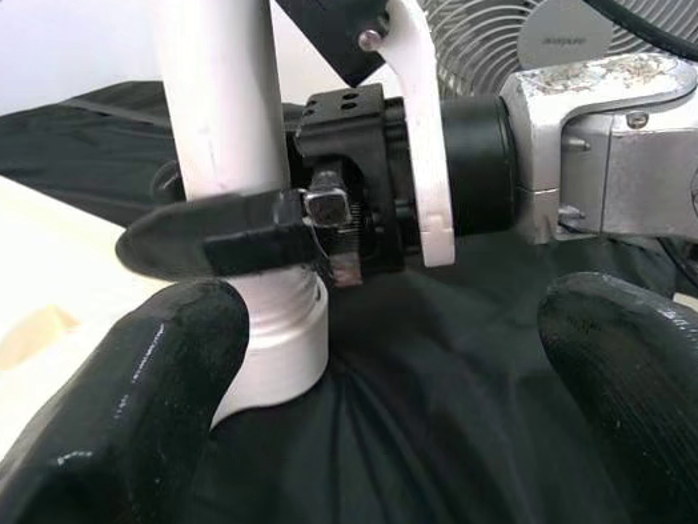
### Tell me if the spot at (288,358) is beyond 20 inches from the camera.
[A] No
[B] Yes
[A]

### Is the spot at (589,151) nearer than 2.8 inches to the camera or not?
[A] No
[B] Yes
[A]

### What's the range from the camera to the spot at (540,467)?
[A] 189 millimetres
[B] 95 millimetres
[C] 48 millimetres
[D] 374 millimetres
[A]

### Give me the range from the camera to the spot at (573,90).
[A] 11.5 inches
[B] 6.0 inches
[B]

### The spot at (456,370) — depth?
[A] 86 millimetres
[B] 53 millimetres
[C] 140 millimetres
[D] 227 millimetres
[D]

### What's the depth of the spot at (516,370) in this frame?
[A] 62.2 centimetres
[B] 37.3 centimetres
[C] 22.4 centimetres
[C]

